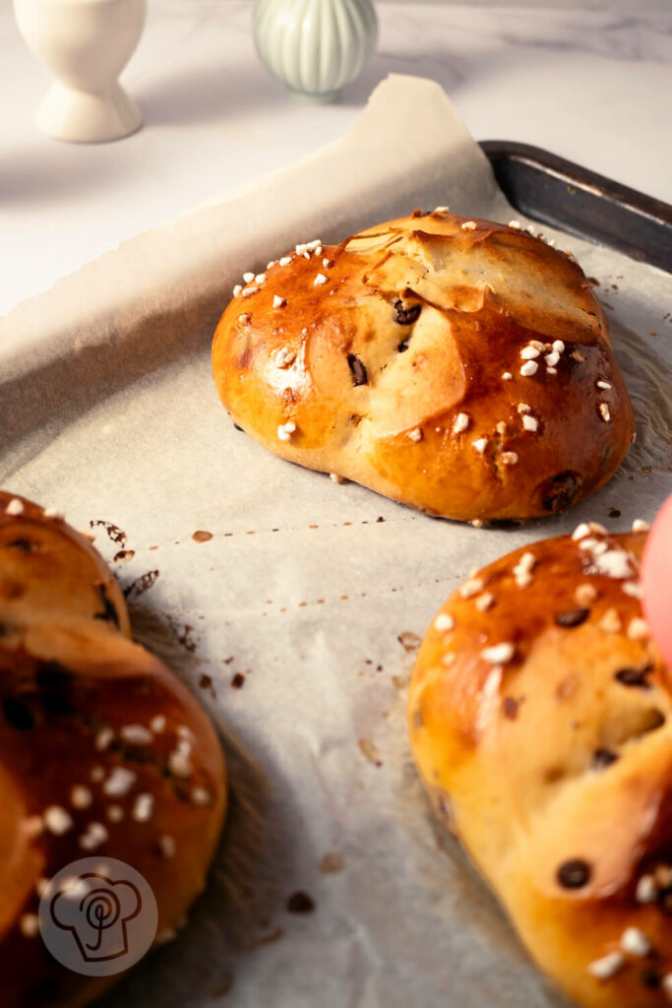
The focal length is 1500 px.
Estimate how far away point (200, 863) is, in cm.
33.2
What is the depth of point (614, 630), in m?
0.34
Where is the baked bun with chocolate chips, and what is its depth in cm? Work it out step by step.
Location: (430, 368)
Opposite edges: (218, 326), (630, 408)
Size in the image = √((630 − 218)² + (408 − 326)²) = 420 px
Actual size ≈ 11.5 cm
Depth = focal length × actual size / size in the image = 1500 × 11.5 / 420 = 41.1 cm
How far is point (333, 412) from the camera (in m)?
0.41
